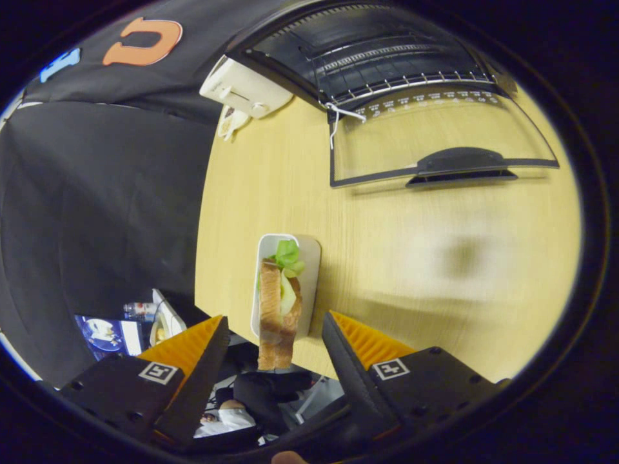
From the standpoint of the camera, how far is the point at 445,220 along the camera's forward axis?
175mm

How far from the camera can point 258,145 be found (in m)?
0.37

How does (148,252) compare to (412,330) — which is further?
(148,252)

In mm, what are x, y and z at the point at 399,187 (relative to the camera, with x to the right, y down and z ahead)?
(101, -56, 209)

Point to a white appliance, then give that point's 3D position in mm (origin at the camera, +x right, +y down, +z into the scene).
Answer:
(244, 87), at (-92, -273, 246)

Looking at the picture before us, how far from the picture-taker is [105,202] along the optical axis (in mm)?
520

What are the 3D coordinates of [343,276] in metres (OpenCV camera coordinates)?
(0.041, 0.058, 0.233)

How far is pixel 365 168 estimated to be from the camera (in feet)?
0.77

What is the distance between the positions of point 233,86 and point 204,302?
0.52m

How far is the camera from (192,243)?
88.8 centimetres

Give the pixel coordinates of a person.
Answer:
(230,415)

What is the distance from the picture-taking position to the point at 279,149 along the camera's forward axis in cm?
33.1

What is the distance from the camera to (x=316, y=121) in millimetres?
285

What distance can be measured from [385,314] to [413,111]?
272mm

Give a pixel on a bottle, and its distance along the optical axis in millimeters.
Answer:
(140, 311), 662 millimeters

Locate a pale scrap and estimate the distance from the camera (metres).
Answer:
(230, 122), 0.429 metres

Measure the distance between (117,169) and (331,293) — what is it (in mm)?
914

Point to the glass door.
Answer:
(436, 135)

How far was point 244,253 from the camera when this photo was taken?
350mm

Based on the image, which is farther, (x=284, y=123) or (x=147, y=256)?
(x=147, y=256)

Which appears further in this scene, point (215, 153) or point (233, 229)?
point (215, 153)

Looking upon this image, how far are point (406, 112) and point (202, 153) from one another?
0.86 meters

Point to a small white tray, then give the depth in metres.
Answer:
[310,254], 0.243 metres
